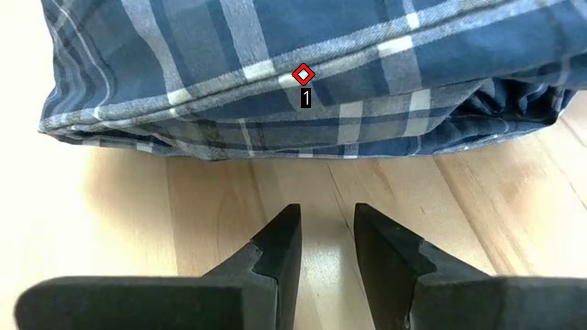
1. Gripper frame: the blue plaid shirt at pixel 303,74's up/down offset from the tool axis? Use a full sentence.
For the arm to point straight at the blue plaid shirt at pixel 303,74, its up/down shift in the gripper's own frame is 0.052 m up.
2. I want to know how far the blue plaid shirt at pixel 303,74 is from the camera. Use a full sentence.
From the lens, the blue plaid shirt at pixel 303,74 is about 0.064 m away.
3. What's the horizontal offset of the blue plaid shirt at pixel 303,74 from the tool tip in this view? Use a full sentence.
The lateral offset of the blue plaid shirt at pixel 303,74 from the gripper fingertips is 0.009 m left.
